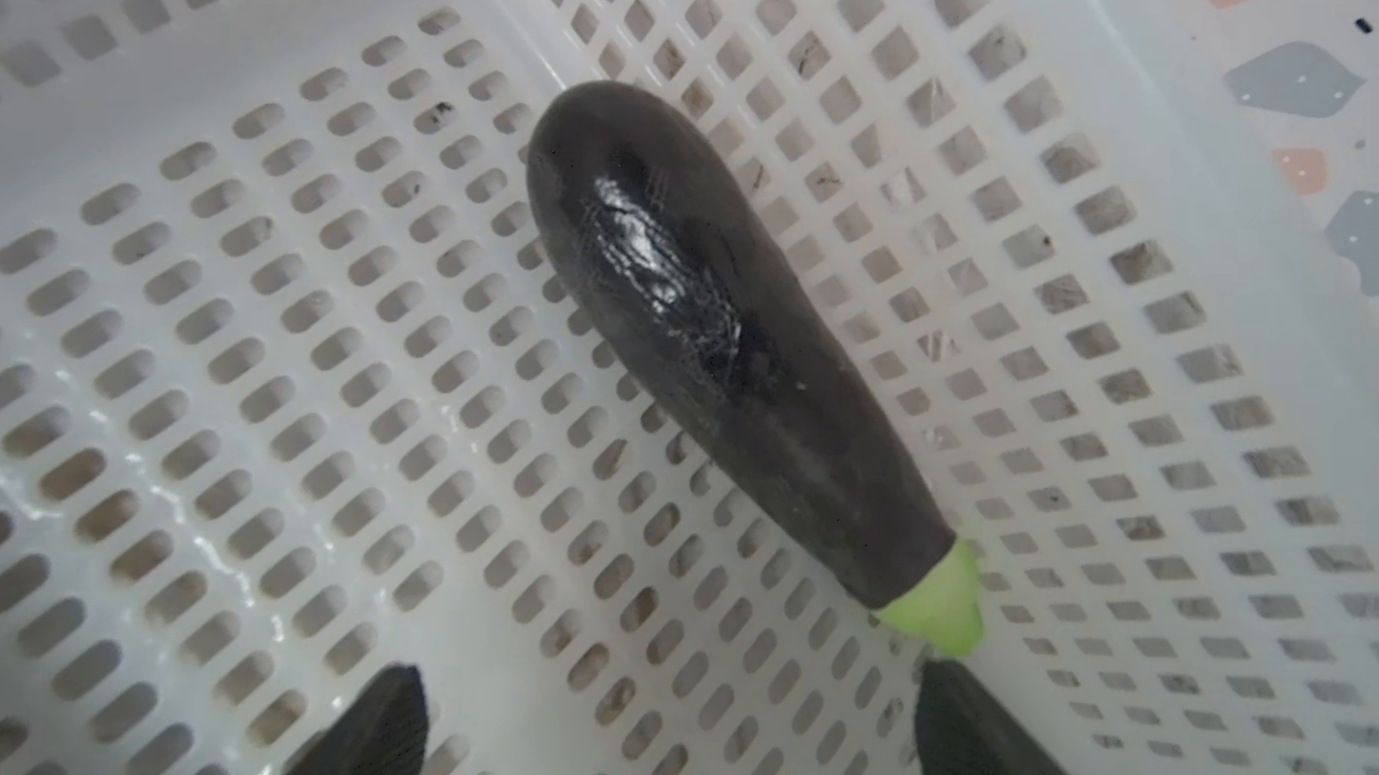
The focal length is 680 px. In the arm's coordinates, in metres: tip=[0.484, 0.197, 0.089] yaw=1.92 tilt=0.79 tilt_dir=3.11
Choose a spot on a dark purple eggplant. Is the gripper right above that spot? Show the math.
Dark purple eggplant: pixel (671, 265)
Going straight down, the gripper lands at: (560, 620)
Gap right in the image ≈ 0.009 m
Gap up in the image ≈ 0.067 m
Image right, in the arm's axes = (cos(yaw), sin(yaw)) = (cos(1.92), sin(1.92)) = (-0.342, 0.940)
Image up, in the arm's axes = (-sin(yaw), cos(yaw)) = (-0.940, -0.342)
Move = gap right × image right + gap up × image up = 0.009 × (-0.342, 0.940) + 0.067 × (-0.940, -0.342) = (-0.066, -0.014) m
Goal = tip + move = (0.484, 0.197) + (-0.066, -0.014) = (0.418, 0.183) m
Distance to move = √((-0.066)² + (-0.014)²) = 0.067 m
Lined up (within 0.02 m)? 0.067 ≥ 0.02, so no
